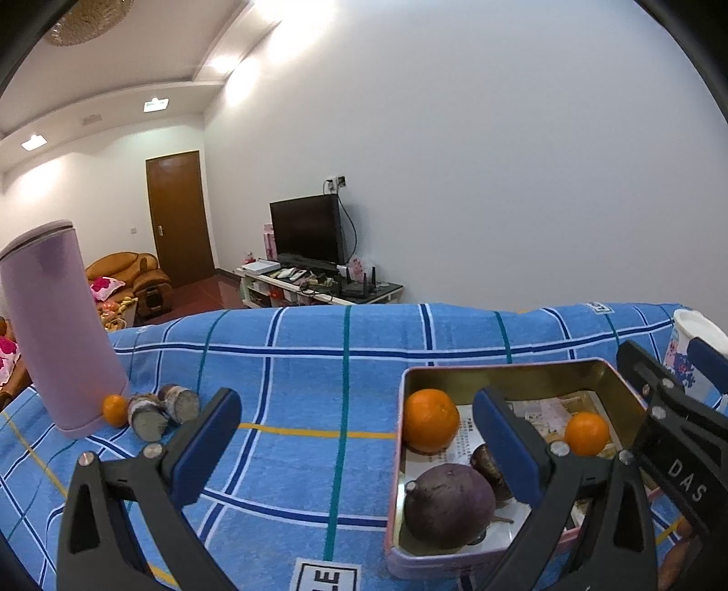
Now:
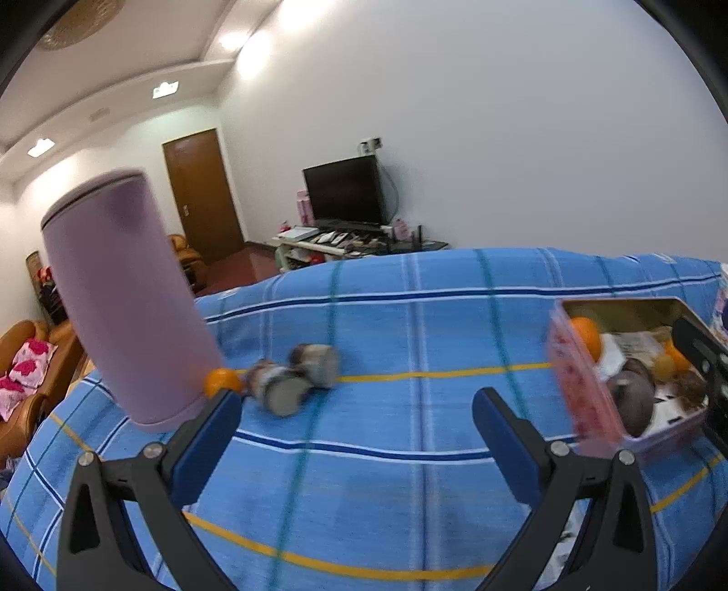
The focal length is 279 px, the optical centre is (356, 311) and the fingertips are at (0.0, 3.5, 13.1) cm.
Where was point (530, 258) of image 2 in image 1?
[405, 317]
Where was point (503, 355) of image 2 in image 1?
[343, 420]
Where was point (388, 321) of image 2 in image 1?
[245, 373]
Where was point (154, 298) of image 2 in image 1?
[70, 331]
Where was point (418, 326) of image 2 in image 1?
[269, 381]
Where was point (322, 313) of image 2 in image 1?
[197, 359]
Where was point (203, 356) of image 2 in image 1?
[106, 382]
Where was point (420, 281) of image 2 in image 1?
[279, 337]
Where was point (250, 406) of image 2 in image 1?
[130, 429]
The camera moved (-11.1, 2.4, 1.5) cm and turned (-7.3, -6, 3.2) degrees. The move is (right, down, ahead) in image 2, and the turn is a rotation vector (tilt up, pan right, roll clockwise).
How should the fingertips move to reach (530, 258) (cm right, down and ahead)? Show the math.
Same point in image 1: (405, 317)
Lens distortion: too large to triangulate
Depth by eye ≈ 24.9 cm
Right of the camera ≈ 18.4 cm
Down from the camera ≈ -5.5 cm
Offset = (right, down, depth) - fingertips = (18.4, -5.5, 24.9) - (0.0, 3.5, 13.1) = (18.4, -9.0, 11.8) cm
Between the fingers? no
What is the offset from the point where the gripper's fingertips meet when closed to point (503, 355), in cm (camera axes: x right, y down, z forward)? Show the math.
Same point in image 1: (343, 420)
Lens distortion: too large to triangulate
Depth by eye ≈ 21.7 cm
Right of the camera ≈ 12.9 cm
Down from the camera ≈ 3.9 cm
Offset = (right, down, depth) - fingertips = (12.9, 3.9, 21.7) - (0.0, 3.5, 13.1) = (12.9, 0.4, 8.6) cm
Between the fingers? no
